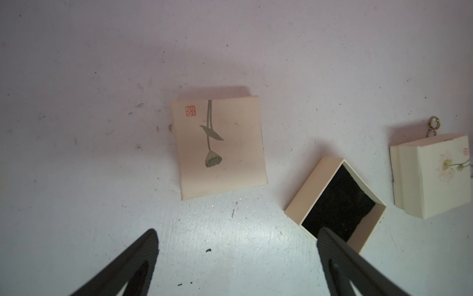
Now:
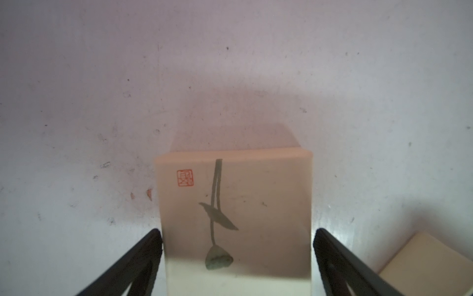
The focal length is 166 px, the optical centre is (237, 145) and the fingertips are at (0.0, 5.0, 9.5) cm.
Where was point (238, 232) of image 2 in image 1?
[223, 141]
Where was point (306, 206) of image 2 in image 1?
[259, 124]
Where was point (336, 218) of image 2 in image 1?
[283, 148]
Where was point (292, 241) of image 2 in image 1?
[254, 145]
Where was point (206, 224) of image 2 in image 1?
[204, 138]
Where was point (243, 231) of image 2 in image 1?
[226, 140]
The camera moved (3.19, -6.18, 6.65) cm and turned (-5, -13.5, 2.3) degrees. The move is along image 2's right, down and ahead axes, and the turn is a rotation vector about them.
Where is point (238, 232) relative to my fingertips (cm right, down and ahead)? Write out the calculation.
Same point in image 1: (223, 141)
Lens distortion: small
With the camera's turn undone = (223, 141) rotated by (5, 13.5, -2.3) degrees = (262, 126)
Parallax in y = 126 - 232 = -106 px
Pixels from centre = 126 - 145 = -19 px
Depth = (focal length * move down - pixels from centre * move ahead) / parallax = (166 * (-6.18) - (-19) * 6.65) / (-106) = (-1025.88 - (-126.35)) / (-106) = -899.53 / (-106) = 8.5 cm
Right of the camera: about 0.0 cm
Down from the camera: about 4.2 cm
Offset = (right, down, depth) - fingertips = (0.0, 4.2, 8.5) - (0.0, 5.0, 9.5) = (0.0, -0.8, -1.0) cm
Would closing now pinch that exact spot? maybe
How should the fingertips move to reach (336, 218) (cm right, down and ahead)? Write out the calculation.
Same point in image 1: (283, 148)
Lens distortion: small
With the camera's turn undone = (283, 148) rotated by (5, 13.5, -2.3) degrees = (329, 130)
Parallax in y = 130 - 218 = -88 px
Pixels from centre = 130 - 145 = -15 px
Depth = (focal length * move down - pixels from centre * move ahead) / parallax = (166 * (-6.18) - (-15) * 6.65) / (-88) = (-1025.88 - (-99.75)) / (-88) = -926.13 / (-88) = 10.5 cm
Right of the camera: about 6.3 cm
Down from the camera: about 4.4 cm
Offset = (right, down, depth) - fingertips = (6.3, 4.4, 10.5) - (0.0, 5.0, 9.5) = (6.3, -0.6, 1.0) cm
Would closing now pinch that exact spot? no
